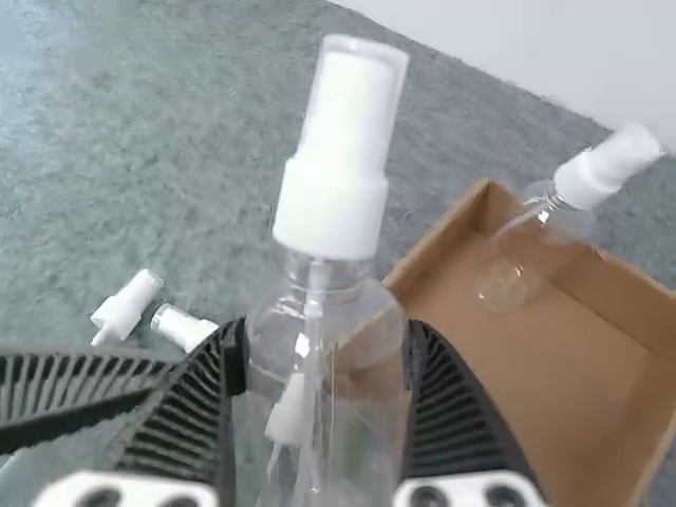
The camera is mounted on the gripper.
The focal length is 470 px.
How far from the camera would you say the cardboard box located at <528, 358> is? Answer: I'd estimate 362 mm.
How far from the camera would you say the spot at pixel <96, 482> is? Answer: I'd estimate 74 mm.
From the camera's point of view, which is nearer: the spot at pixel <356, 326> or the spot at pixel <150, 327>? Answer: The spot at pixel <356, 326> is nearer.
